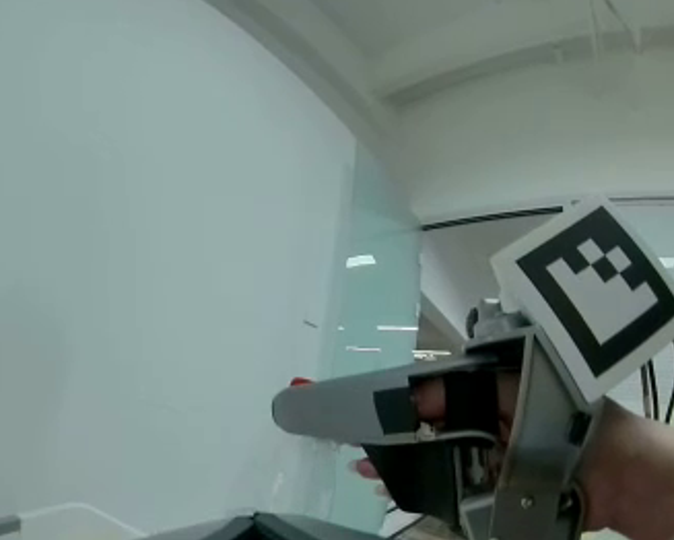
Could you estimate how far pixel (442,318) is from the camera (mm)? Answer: About 3497 millimetres from the camera.
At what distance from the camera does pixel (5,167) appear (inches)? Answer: I'd say 18.1 inches.
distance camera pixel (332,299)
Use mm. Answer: Pixel (332,299) sits about 1383 millimetres away.
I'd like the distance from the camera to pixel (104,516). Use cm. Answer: 20.5 centimetres.
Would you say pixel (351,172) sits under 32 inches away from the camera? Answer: No
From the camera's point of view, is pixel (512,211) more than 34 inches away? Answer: Yes
